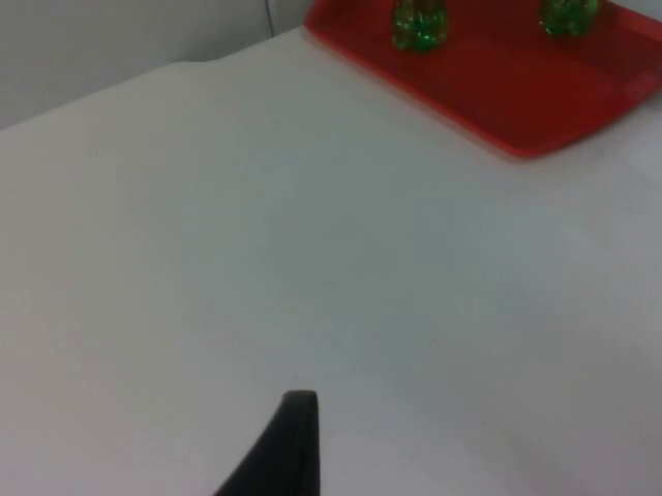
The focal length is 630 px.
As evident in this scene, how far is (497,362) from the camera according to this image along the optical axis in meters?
0.442

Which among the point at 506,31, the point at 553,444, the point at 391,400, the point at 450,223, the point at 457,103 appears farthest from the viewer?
the point at 506,31

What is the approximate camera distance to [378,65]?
0.672 m

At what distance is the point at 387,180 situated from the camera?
573mm

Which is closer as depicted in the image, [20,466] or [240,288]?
[20,466]

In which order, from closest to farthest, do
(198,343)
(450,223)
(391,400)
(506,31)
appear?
(391,400) < (198,343) < (450,223) < (506,31)

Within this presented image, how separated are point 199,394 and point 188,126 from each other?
1.033 feet

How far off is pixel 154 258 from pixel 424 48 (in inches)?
14.54

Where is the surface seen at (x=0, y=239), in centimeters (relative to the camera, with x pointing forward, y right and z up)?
(57.3, -29.9, 1.8)

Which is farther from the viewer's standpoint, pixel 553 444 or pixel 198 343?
pixel 198 343

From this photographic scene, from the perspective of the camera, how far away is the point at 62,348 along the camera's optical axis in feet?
1.598

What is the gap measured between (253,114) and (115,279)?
0.762 feet

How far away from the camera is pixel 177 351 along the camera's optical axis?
1.556ft

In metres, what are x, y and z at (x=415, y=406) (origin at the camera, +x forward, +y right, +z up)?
(0.427, 0.054, -0.099)

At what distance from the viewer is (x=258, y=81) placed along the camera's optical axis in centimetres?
69.5

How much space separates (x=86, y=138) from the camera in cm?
65.9

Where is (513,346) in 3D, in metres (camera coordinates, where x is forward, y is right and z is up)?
(0.449, 0.126, -0.062)

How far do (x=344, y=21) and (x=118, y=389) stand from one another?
1.647 ft

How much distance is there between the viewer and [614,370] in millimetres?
429

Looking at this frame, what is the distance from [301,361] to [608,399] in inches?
8.16

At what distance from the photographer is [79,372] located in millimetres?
472

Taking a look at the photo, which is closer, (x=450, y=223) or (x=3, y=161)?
(x=450, y=223)

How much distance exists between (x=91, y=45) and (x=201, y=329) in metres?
0.373
